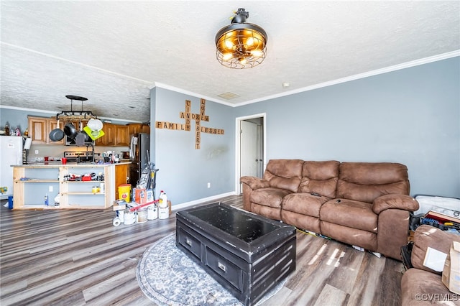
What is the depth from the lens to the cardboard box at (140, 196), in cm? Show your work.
Opposite edges: (140, 188), (140, 204)
Actual span across the view ≈ 28.3 cm
Span in the image = 204 - 188 = 16 px
Focal length ≈ 170 px
Depth = focal length * actual span / span in the image = 170 * 28.3 / 16 = 300.7 cm
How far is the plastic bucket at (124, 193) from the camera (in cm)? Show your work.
Opposite edges: (126, 183), (126, 202)
Actual span across the view ≈ 38.9 cm
Span in the image = 202 - 183 = 19 px
Depth = focal length * actual span / span in the image = 170 * 38.9 / 19 = 348.1 cm
